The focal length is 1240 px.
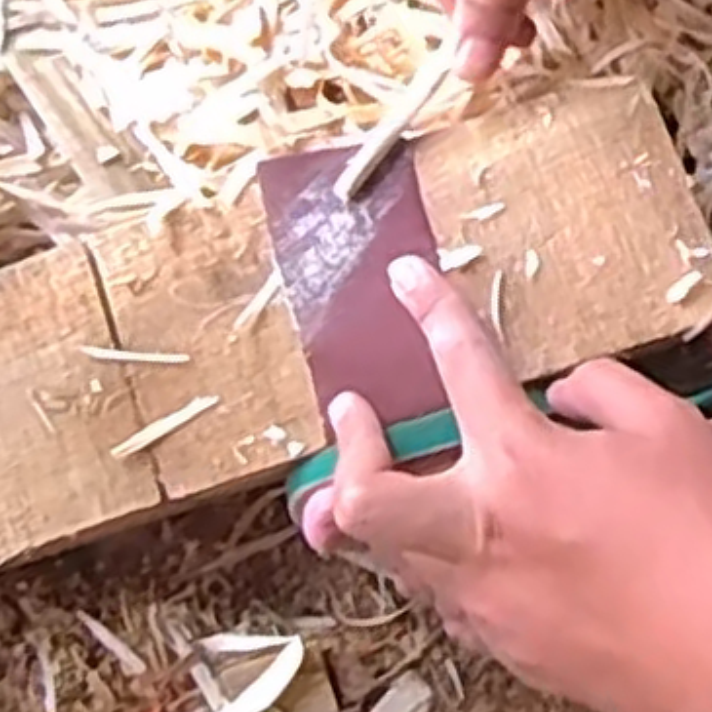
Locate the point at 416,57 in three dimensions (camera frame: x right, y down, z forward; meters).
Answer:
(0.023, -0.112, 0.457)

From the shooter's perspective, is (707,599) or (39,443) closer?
(707,599)

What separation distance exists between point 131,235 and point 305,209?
0.061 meters

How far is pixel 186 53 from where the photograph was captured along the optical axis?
45.4cm

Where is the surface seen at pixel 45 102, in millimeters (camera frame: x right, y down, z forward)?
(-114, -93, 446)

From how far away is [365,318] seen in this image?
0.420m

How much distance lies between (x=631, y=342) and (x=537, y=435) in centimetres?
7.6

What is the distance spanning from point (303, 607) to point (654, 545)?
0.164m

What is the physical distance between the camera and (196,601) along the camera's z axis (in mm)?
455

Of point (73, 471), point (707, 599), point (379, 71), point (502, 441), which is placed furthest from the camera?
point (379, 71)

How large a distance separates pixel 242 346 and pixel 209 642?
0.110m

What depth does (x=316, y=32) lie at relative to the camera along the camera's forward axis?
1.498 ft

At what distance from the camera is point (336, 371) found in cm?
41.5

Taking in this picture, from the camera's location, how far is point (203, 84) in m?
0.442

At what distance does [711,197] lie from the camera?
1.520 feet

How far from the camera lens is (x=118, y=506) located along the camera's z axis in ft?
1.349

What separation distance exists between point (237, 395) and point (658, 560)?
0.150 metres

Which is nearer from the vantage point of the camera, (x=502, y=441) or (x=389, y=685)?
(x=502, y=441)

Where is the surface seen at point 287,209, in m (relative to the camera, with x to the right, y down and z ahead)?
(-0.024, -0.051, 0.428)

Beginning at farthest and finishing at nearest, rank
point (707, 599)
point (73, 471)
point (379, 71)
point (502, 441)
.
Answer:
point (379, 71)
point (73, 471)
point (502, 441)
point (707, 599)

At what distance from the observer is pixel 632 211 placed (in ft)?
1.427

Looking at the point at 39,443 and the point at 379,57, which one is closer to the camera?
the point at 39,443

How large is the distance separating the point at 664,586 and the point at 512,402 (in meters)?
0.070
